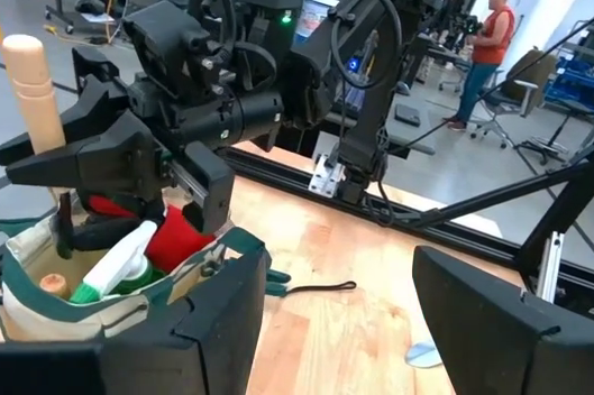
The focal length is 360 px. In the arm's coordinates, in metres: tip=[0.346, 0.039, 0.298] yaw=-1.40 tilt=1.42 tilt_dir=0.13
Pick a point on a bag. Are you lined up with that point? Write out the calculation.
Bag: pixel (36, 317)
Where the gripper would land if lowered vertically: below the image
Offset right in the image ≈ -0.149 m
Offset up in the image ≈ 0.082 m
Image right, in the arm's axes = (cos(yaw), sin(yaw)) = (cos(-1.40), sin(-1.40)) = (0.170, -0.985)
Image up, in the arm's axes = (-sin(yaw), cos(yaw)) = (0.985, 0.170)
Move = offset right × image right + offset up × image up = -0.149 × (0.170, -0.985) + 0.082 × (0.985, 0.170) = (0.055, 0.161) m
Target = tip + move = (0.346, 0.039) + (0.055, 0.161) = (0.401, 0.200) m
Length of the move = √(0.055² + 0.161²) = 0.170 m
Lined up (within 0.02 m)? 0.170 ≥ 0.02, so no
